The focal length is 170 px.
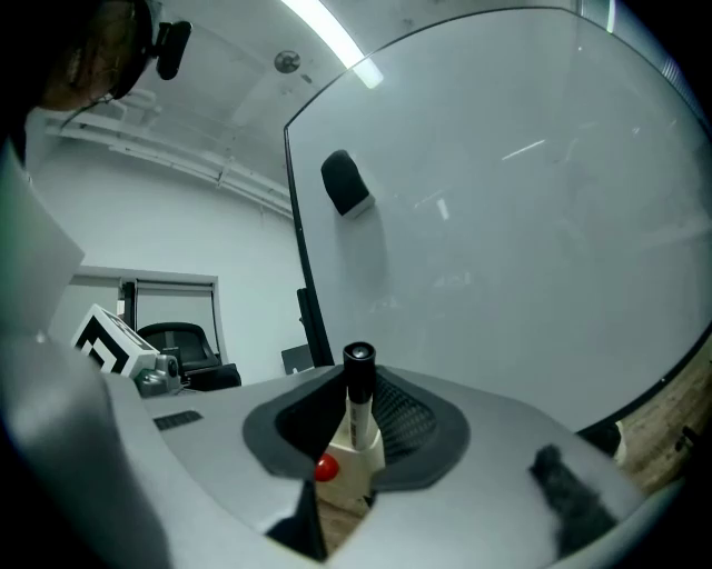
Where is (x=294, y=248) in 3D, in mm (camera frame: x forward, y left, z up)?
(2349, 944, 526)

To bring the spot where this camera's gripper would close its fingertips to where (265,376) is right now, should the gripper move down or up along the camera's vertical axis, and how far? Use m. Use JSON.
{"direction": "down", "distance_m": 0.825}

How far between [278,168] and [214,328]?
7.920 ft

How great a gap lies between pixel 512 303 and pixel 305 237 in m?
0.321

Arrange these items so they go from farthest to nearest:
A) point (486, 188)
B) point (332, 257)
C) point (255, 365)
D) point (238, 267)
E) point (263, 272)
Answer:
point (263, 272) → point (238, 267) → point (255, 365) → point (332, 257) → point (486, 188)

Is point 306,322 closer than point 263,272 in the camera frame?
Yes

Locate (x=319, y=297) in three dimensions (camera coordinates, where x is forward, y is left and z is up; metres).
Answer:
(0.274, 0.064, -0.022)

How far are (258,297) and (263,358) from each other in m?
0.633

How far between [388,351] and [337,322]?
0.292 ft

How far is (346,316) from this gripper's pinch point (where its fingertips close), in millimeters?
136

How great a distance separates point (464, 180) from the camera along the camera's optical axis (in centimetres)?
15.5

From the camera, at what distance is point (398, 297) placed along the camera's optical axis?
0.650 ft

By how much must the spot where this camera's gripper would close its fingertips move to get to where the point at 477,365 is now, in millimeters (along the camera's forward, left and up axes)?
(38, -132, -32)

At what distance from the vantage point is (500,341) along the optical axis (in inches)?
5.31

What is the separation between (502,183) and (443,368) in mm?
214

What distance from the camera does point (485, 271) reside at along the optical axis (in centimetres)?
14.6

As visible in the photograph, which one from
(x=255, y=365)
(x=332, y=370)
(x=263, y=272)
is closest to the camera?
(x=332, y=370)

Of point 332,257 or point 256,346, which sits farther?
point 256,346

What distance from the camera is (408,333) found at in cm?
19.0

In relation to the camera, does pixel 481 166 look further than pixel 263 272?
No

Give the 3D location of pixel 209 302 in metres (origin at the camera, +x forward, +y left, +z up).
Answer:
(1.309, 1.439, -0.181)

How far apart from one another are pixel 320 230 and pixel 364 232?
90 millimetres

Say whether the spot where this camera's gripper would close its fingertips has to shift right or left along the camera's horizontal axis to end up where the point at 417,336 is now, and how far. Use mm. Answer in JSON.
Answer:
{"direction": "right", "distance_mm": 75}

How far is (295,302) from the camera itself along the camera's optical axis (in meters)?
2.028

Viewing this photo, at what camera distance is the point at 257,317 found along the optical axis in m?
1.541

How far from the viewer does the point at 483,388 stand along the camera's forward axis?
0.138 meters

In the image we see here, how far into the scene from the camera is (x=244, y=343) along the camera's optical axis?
1327 millimetres
